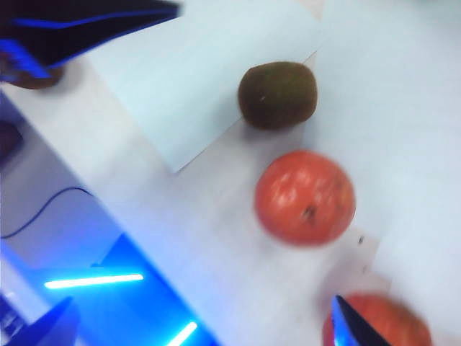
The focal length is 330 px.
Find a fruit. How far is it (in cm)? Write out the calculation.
Pixel: (305, 200)
Edge pixels: (261, 177), (349, 221)
Size in the image = sqrt((349 - 261)^2 + (221 - 177)^2) = 98 px
True size ≈ 7.3 cm
Distance = focal length * true size / size in the image = 330 * 7.3 / 98 = 24.6 cm
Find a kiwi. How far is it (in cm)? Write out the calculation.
Pixel: (277, 91)
Edge pixels: (239, 103), (316, 87)
Size in the image = sqrt((316 - 239)^2 + (103 - 87)^2) = 79 px
True size ≈ 6.9 cm
Distance = focal length * true size / size in the image = 330 * 6.9 / 79 = 28.8 cm
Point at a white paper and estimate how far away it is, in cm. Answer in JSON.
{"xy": [175, 72], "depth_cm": 36.1}
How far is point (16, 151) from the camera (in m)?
1.348
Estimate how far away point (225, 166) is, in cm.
32.8
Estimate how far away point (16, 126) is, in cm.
137.0
